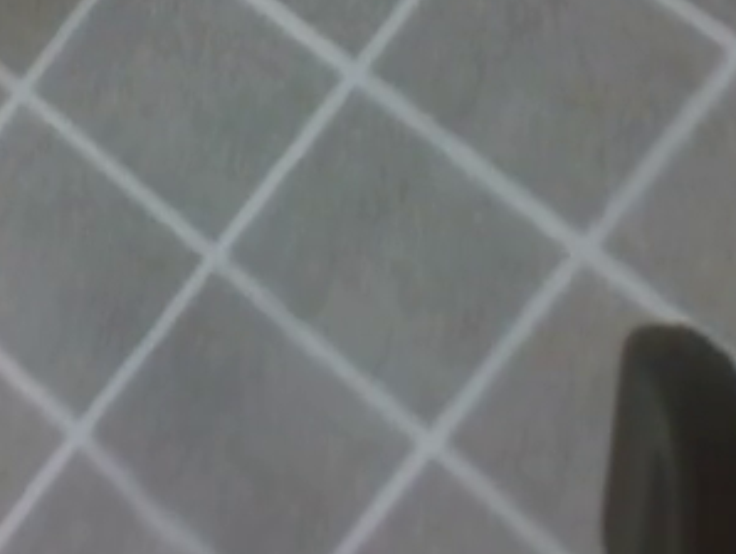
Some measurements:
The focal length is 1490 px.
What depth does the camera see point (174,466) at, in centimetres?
26.0cm
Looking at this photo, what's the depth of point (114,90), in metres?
0.270m
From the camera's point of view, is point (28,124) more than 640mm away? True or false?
false
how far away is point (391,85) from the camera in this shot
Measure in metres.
0.259m
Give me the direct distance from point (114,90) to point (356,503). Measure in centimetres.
8.6cm
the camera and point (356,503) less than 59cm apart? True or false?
true
